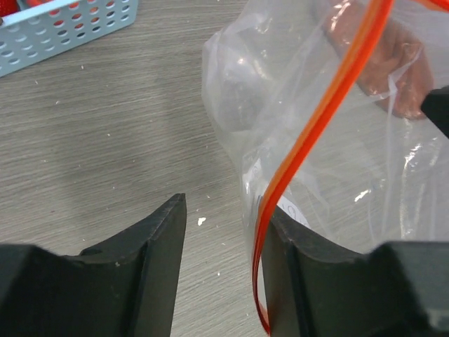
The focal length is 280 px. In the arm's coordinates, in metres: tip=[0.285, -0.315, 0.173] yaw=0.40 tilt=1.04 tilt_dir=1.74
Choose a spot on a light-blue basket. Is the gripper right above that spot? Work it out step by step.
Light-blue basket: pixel (38, 33)
Going straight down, the gripper lands at: (168, 200)
Error right in the picture ≈ -0.117 m
Error up in the picture ≈ 0.127 m
Picture right, in the arm's axes = (cos(yaw), sin(yaw)) = (cos(0.40), sin(0.40)) = (0.921, 0.389)
Picture up, in the arm's axes = (-sin(yaw), cos(yaw)) = (-0.389, 0.921)
Move = error right × picture right + error up × picture up = -0.117 × (0.921, 0.389) + 0.127 × (-0.389, 0.921) = (-0.157, 0.071) m
Target = tip + move = (0.285, -0.315) + (-0.157, 0.071) = (0.128, -0.244) m
Length of the move = √((-0.157)² + 0.071²) = 0.172 m
Lined up (within 0.02 m)? 0.172 ≥ 0.02, so no
